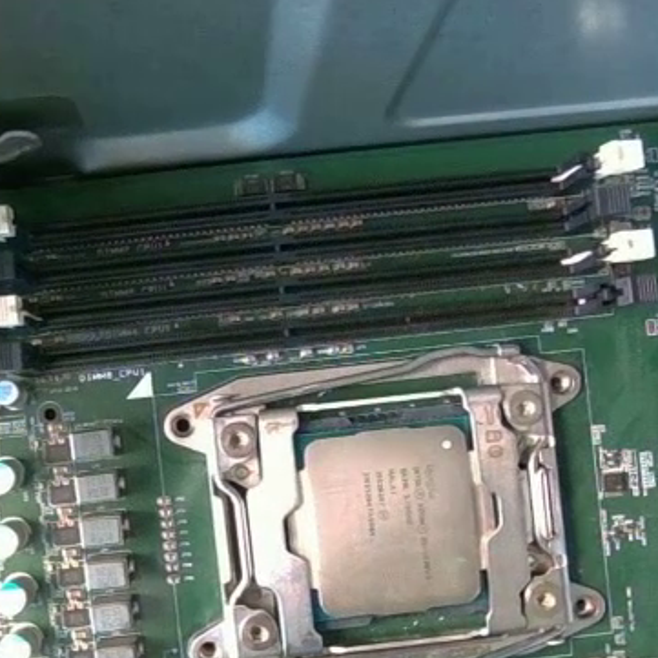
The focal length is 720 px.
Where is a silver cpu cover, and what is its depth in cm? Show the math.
Location: (423, 509)
Edge pixels: (216, 533), (558, 496)
Apparent size = √((558 − 216)² + (533 − 496)²) = 344 px
Physical size ≈ 8.3 cm
Distance from the camera = focal length × physical size / apparent size = 720 × 8.3 / 344 = 17.4 cm
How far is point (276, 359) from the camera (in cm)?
17.7
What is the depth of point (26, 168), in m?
0.175
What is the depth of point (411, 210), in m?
0.176
